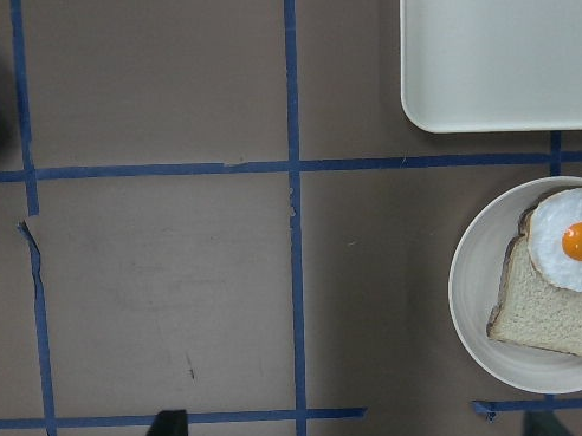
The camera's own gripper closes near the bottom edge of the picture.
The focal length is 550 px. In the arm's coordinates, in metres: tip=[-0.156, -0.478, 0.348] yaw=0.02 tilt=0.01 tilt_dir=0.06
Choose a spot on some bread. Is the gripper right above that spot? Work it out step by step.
Bread: pixel (535, 314)
Going straight down, the gripper lands at: (317, 248)
Error right in the picture ≈ 0.200 m
Error up in the picture ≈ -0.062 m
Picture right, in the arm's axes = (cos(yaw), sin(yaw)) = (cos(0.02), sin(0.02)) = (1.000, 0.020)
Picture up, in the arm's axes = (-sin(yaw), cos(yaw)) = (-0.020, 1.000)
Move = error right × picture right + error up × picture up = 0.200 × (1.000, 0.020) + (-0.062) × (-0.020, 1.000) = (0.201, -0.058) m
Goal = tip + move = (-0.156, -0.478) + (0.201, -0.058) = (0.045, -0.536) m
Distance to move = √(0.201² + (-0.058)²) = 0.209 m
Lined up (within 0.02 m)? 0.209 ≥ 0.02, so no
